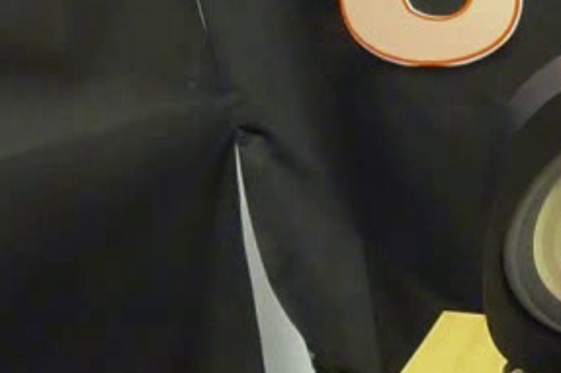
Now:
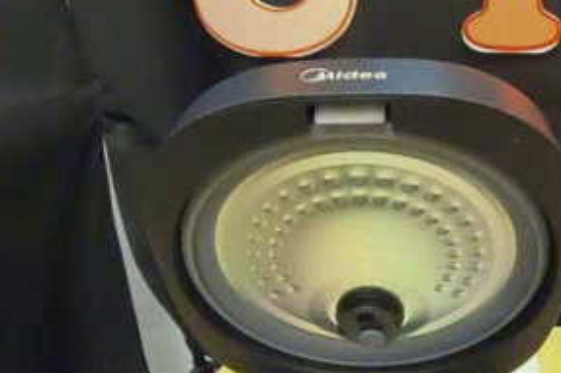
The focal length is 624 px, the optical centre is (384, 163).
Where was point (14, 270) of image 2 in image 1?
[151, 285]
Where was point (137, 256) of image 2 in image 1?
[267, 273]
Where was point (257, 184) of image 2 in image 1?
out of view
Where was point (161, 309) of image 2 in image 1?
[288, 328]
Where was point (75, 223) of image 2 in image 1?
[209, 238]
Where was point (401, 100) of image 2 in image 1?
out of view
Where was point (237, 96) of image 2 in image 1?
out of view
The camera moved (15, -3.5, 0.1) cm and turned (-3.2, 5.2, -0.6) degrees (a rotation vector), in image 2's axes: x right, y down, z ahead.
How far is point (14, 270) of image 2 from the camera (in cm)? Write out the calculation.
Match in image 1: (151, 285)
Lens distortion: too large to triangulate
Depth by eye ≈ 83.2 cm
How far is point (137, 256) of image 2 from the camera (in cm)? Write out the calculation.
Match in image 1: (267, 273)
Lens distortion: too large to triangulate
Depth by eye ≈ 112.0 cm
